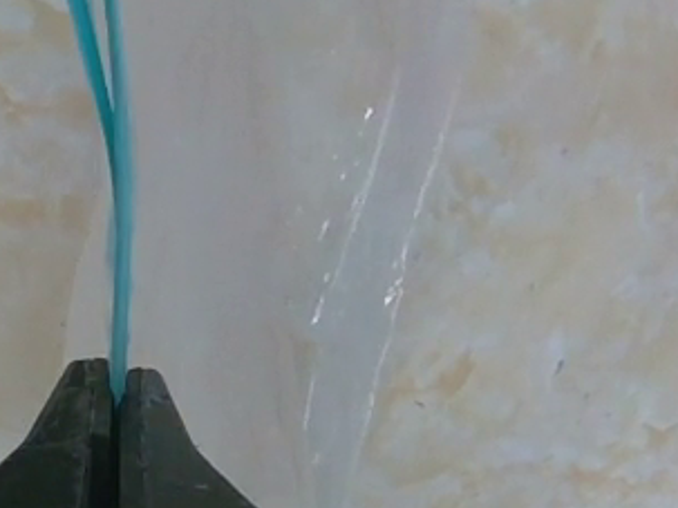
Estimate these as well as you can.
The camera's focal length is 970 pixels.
Do you think the spot at (379, 61) or the spot at (674, 433) is closer to the camera?

spot at (379, 61)

Does the camera see the spot at (36, 242) at a greater distance than the spot at (343, 70)? (yes/no)

No.

Where along the depth axis is the spot at (180, 274), counting from the camera? Give it in centimeters. Round it. Leave out the unit.

31

depth of the spot at (437, 48)
Give it in centimeters. Round it. Leave out the unit.

35

depth of the spot at (224, 372)
Give it in centimeters. Round it. Leave out the unit.

33

